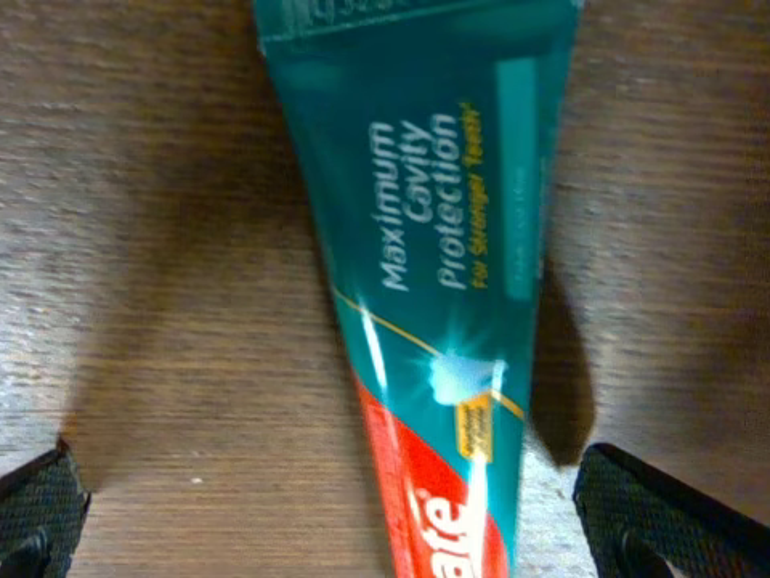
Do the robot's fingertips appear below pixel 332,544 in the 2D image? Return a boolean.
False
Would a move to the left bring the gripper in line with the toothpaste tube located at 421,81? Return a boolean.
False
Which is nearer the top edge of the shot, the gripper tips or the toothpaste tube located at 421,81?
The toothpaste tube located at 421,81
